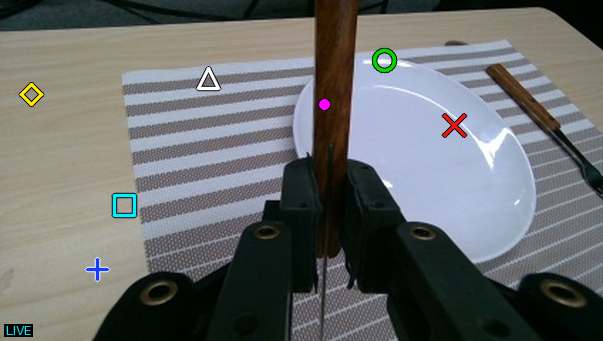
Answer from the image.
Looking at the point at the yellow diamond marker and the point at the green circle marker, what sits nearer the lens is the point at the yellow diamond marker.
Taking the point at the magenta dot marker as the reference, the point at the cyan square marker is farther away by 11.0 centimetres.
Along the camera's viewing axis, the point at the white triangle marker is 26.9 centimetres out.
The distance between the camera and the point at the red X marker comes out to 28.4 centimetres.
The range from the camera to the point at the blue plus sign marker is 17.3 centimetres.
